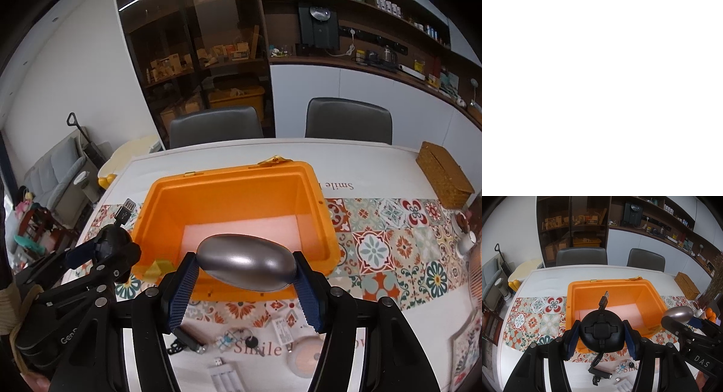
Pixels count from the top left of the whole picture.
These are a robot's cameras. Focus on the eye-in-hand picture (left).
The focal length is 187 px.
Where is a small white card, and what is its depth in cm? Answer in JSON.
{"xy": [282, 329], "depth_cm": 23.6}
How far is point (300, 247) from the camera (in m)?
0.34
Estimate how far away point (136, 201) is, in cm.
53.2
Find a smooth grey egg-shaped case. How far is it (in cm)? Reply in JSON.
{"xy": [245, 263], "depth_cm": 9.0}
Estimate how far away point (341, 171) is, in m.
0.49
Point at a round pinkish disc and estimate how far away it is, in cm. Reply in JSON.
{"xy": [303, 359], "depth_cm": 19.9}
